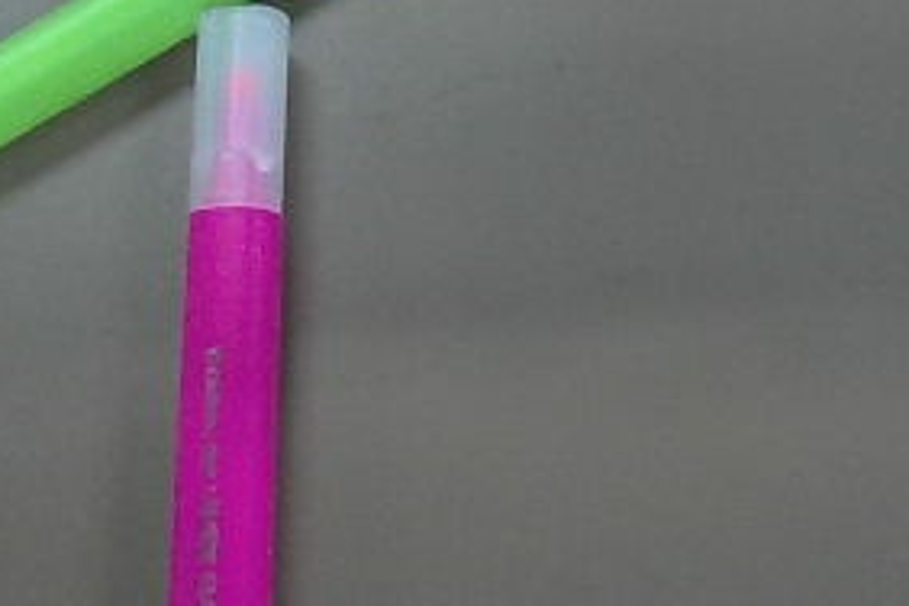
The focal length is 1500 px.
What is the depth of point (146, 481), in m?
0.241
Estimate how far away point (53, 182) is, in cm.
25.4
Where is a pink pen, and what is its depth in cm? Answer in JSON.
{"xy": [224, 507], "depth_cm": 22.7}
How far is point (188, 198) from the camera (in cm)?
25.5
